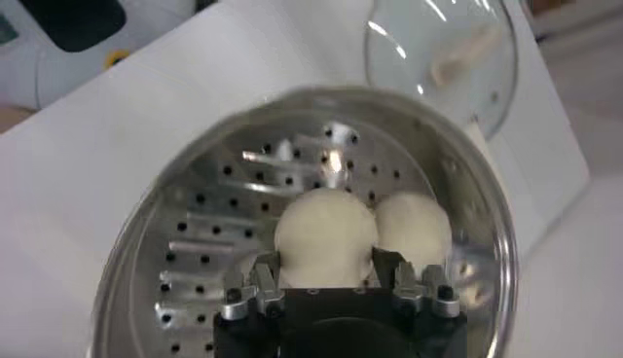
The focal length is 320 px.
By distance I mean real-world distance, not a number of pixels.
Q: If I drew a straight line from point (528, 238) to point (605, 80), how long would it be? Tell me briefly.
A: Just about 625 millimetres.
Q: What's the length of the vector from point (548, 340) to point (17, 283)? Tell me briefly.
A: Around 661 millimetres.
Q: which one is more distant point (605, 80) or point (17, 283)
Tell me briefly.
A: Point (605, 80) is farther.
Q: Which is farther away in this picture, point (162, 306) or point (499, 337)? Tell me briefly.
A: The more distant is point (499, 337).
Q: Please report the distance between the lens and point (528, 238). Tell me briefly.
A: It's 575 millimetres away.
